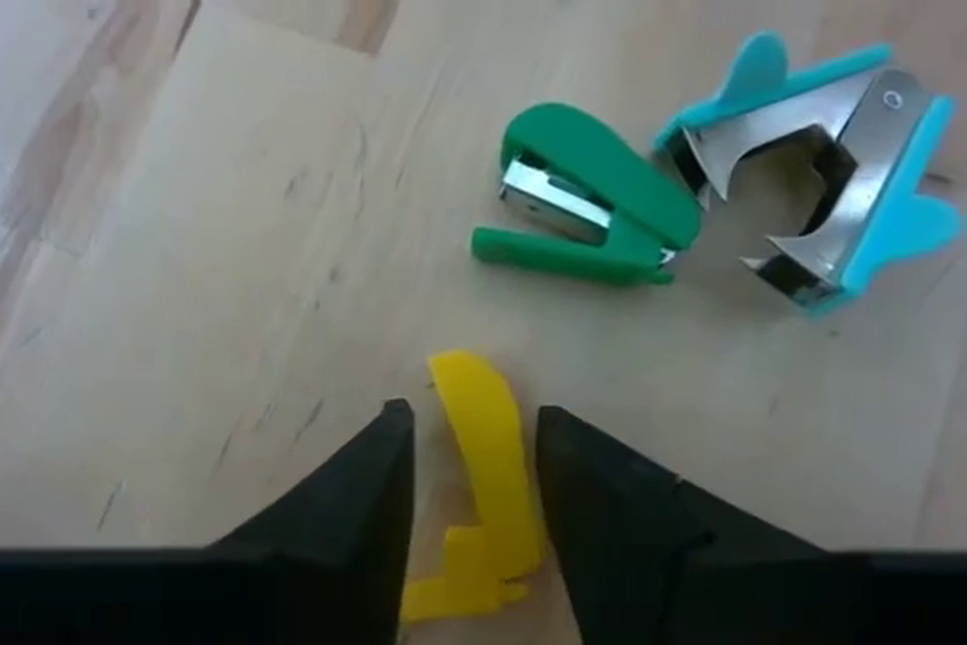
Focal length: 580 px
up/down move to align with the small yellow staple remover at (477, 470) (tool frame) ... 6 mm down
